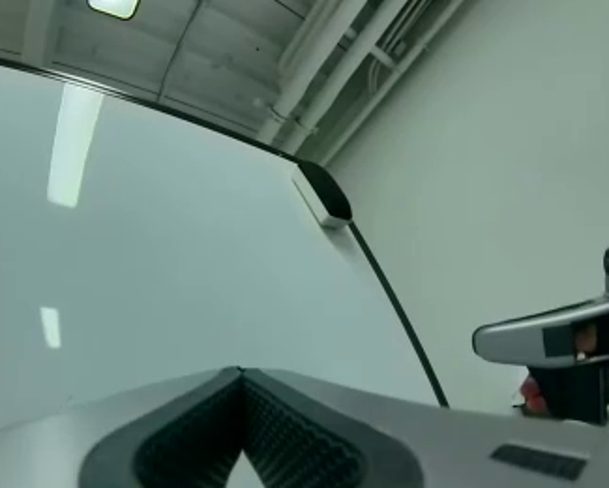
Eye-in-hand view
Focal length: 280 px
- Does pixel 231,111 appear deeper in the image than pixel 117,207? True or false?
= true
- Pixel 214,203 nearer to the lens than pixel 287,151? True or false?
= true
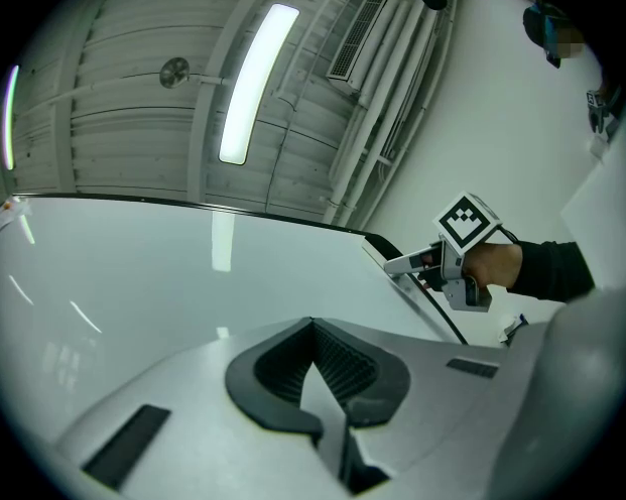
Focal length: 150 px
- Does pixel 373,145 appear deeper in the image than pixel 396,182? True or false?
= false
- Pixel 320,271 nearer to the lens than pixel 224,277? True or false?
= false
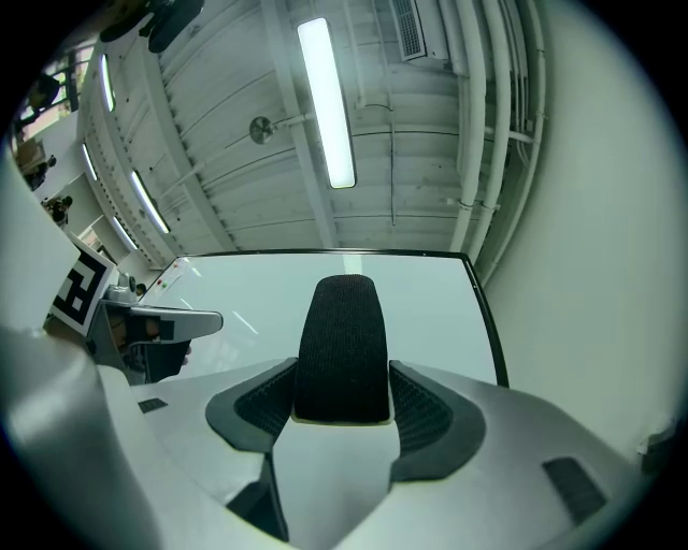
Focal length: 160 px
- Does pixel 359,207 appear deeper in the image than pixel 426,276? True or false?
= true
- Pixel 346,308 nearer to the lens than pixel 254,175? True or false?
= true
